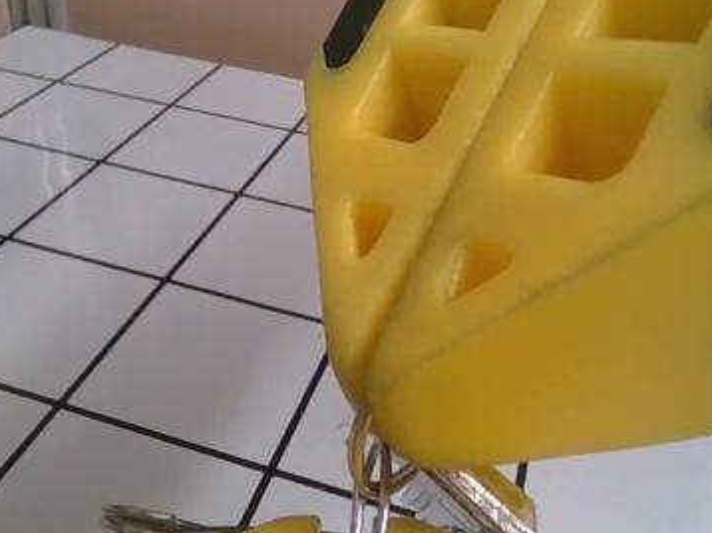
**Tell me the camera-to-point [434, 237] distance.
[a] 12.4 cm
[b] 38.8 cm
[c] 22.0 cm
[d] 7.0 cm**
d

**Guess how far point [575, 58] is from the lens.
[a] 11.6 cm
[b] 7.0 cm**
b

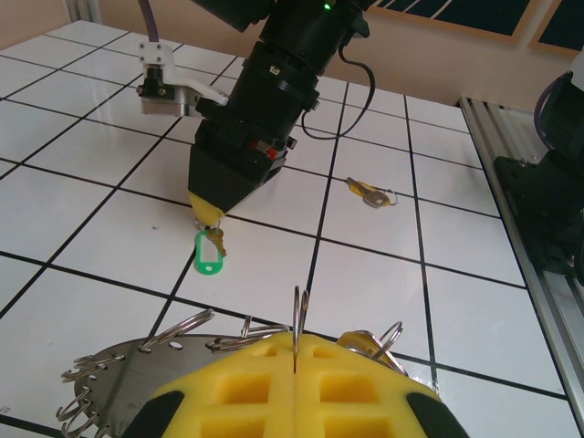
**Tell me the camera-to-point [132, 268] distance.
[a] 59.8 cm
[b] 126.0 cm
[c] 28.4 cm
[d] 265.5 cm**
c

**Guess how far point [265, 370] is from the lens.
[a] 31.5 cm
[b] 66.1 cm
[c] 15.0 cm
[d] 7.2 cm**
d

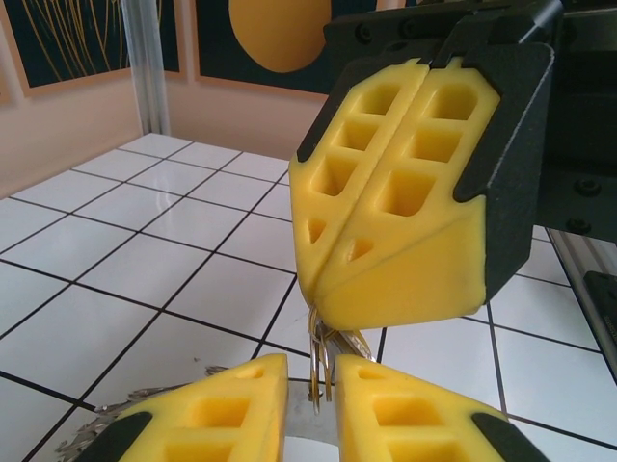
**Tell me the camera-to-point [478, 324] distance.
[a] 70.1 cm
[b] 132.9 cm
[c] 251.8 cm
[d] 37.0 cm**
d

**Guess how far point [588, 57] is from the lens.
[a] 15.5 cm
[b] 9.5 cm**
b

